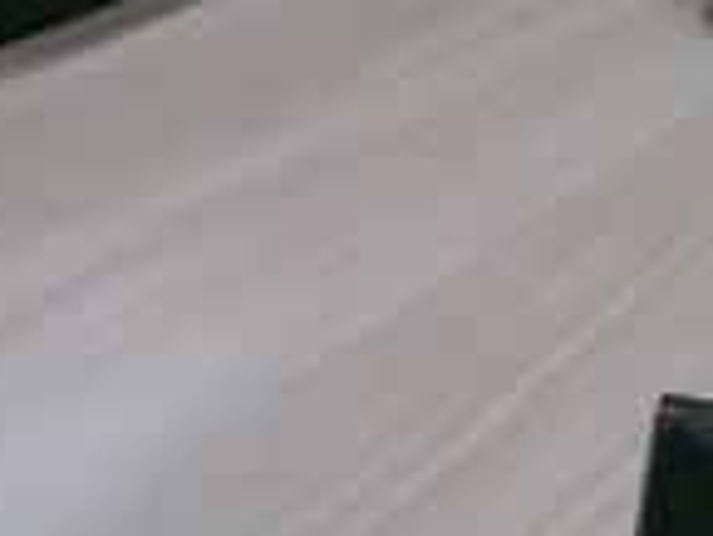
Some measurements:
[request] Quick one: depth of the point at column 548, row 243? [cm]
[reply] Estimated at 22.4 centimetres.
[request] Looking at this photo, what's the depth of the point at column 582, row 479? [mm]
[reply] 189 millimetres or so.
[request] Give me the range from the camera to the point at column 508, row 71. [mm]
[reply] Depth: 255 millimetres.
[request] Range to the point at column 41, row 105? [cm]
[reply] 19.8 centimetres or so.
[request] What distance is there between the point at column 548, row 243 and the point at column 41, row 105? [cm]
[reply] About 10.3 centimetres.
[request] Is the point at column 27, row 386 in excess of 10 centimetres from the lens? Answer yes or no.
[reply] yes
